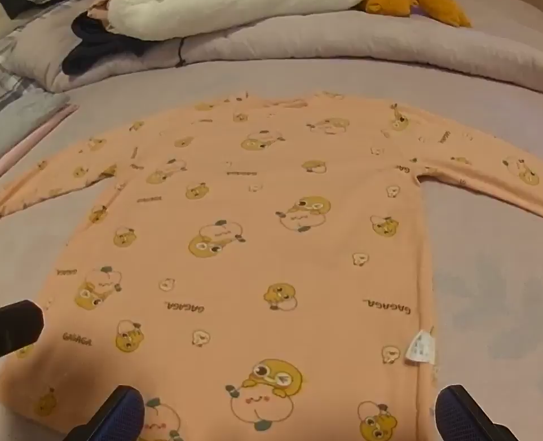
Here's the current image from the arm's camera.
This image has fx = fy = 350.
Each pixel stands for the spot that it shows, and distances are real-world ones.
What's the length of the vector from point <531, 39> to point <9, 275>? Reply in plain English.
I get 99.5 cm.

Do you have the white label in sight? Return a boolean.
true

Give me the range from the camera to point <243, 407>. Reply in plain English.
It's 18.5 cm away.

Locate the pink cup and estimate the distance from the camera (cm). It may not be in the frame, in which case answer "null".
null

